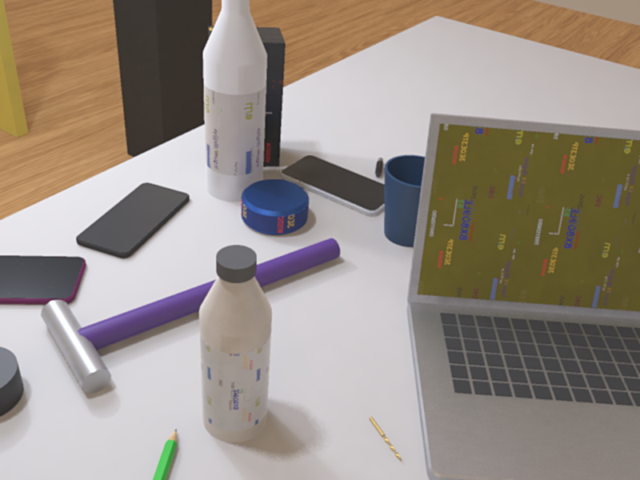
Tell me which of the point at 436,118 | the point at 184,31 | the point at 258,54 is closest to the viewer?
the point at 436,118

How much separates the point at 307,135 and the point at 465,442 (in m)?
0.60

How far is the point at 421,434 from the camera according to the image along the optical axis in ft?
1.96

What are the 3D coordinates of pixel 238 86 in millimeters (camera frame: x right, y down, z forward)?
(-97, -181, 793)

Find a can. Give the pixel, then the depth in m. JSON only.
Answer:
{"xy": [274, 206], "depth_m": 0.817}

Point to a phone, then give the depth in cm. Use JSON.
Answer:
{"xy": [133, 220], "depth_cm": 81.7}

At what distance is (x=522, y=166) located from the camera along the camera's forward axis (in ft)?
2.24

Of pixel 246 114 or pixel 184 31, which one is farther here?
pixel 184 31

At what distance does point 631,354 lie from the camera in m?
0.69

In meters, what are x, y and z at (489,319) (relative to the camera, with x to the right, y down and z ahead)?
(0.179, 0.084, 0.711)

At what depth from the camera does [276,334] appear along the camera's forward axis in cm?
68.6

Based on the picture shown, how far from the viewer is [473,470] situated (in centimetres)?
55.5

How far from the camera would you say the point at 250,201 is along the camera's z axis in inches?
32.41

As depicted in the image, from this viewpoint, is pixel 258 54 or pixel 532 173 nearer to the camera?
pixel 532 173

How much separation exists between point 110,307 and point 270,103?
0.36 meters

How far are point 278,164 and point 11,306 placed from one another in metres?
0.42

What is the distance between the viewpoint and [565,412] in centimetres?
61.5

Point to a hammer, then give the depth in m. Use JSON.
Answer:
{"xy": [156, 314], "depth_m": 0.665}

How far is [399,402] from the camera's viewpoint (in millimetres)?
625

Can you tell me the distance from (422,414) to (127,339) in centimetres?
29.3
